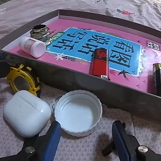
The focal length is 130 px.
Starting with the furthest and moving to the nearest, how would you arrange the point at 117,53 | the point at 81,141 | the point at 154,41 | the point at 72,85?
the point at 154,41 → the point at 117,53 → the point at 72,85 → the point at 81,141

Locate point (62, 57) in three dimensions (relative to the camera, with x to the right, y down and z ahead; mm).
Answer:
(-29, -36, 203)

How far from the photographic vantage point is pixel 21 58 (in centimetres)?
15.8

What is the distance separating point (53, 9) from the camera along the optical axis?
0.412m

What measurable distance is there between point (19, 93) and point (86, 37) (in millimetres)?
173

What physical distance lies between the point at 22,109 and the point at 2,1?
764mm

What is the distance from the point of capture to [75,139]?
0.409 ft

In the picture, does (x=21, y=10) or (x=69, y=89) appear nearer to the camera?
(x=69, y=89)

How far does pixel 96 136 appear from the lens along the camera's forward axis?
0.128 m

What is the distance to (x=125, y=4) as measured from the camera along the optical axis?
0.517m

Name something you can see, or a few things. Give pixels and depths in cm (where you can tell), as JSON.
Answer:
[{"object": "white pill bottle", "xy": [32, 46], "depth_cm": 18.7}, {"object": "brass ring", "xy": [40, 32]}, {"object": "yellow-and-black tape measure", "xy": [23, 80], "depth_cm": 15.2}, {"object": "pink book", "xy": [154, 52], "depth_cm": 23.4}, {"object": "white cap", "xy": [78, 113], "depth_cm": 13.8}, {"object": "shallow cardboard tray", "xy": [131, 98], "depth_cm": 12.6}]

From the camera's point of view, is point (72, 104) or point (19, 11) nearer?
point (72, 104)

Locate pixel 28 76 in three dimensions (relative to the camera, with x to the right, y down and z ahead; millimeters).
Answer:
(-63, -6, 150)

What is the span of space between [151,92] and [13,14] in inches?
18.77

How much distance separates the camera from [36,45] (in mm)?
188

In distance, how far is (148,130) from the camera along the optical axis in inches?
5.07

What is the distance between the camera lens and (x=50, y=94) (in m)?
0.163

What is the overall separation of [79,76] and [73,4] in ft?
1.474
